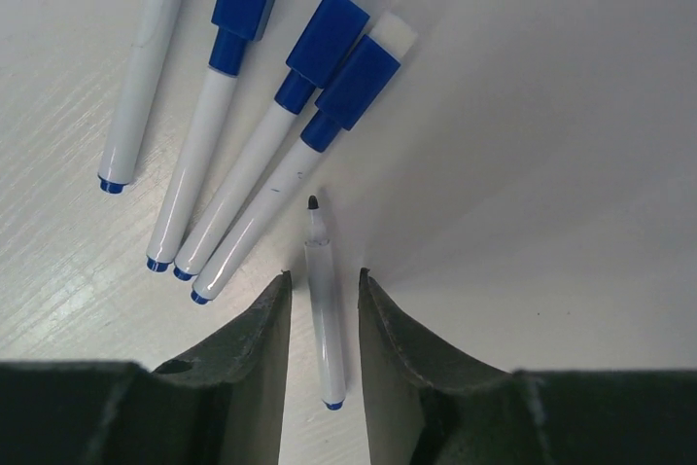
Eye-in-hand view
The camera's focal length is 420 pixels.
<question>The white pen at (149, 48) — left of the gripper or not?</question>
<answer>yes</answer>
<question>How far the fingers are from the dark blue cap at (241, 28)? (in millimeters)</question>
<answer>84 mm</answer>
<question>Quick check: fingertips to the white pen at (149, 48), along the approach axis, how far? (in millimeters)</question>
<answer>38 mm</answer>
